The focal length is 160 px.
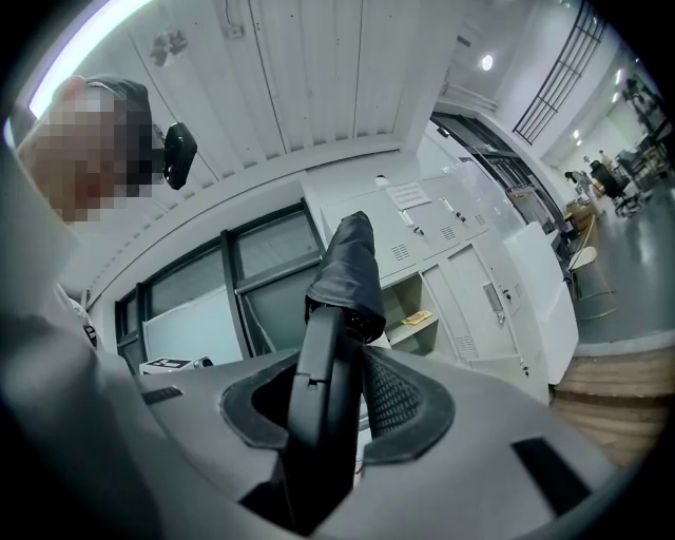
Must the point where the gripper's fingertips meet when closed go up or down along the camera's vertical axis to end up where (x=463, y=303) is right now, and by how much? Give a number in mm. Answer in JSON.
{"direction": "down", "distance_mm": 75}

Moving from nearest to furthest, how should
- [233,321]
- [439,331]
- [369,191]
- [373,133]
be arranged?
[439,331] < [369,191] < [233,321] < [373,133]

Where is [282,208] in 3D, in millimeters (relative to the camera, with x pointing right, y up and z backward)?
(-638, 657, -1642)

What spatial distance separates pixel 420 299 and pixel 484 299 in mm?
331

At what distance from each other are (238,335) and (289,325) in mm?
453

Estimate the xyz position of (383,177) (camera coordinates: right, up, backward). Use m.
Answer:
(0.252, 0.523, -0.836)

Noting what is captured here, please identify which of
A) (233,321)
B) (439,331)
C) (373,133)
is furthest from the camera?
(373,133)

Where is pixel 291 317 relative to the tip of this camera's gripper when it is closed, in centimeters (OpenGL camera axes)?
(-43.3, -40.5, -127.4)

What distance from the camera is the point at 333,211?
729 mm

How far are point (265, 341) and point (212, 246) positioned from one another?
123.8 cm

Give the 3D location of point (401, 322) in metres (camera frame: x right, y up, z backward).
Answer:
(0.331, -0.294, -0.803)

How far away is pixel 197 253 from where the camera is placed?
5.008 ft

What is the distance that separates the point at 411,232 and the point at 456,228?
26.9 cm

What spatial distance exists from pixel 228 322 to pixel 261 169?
1530 mm

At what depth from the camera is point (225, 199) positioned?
4.288 ft

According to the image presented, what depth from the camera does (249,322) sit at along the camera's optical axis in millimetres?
1284

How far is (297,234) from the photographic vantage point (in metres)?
1.68

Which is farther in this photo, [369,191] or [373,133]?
[373,133]

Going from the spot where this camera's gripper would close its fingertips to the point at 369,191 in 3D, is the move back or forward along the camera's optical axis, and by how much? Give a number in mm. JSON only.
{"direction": "forward", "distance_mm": 664}

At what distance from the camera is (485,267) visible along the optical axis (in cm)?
39.7

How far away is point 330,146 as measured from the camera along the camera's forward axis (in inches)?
57.15

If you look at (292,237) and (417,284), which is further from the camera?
(292,237)

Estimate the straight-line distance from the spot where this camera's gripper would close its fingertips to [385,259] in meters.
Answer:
0.58

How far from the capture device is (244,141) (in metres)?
1.09

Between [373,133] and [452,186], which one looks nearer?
[452,186]

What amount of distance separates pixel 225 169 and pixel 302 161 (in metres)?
0.79

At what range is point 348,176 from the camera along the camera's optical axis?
1.46 meters
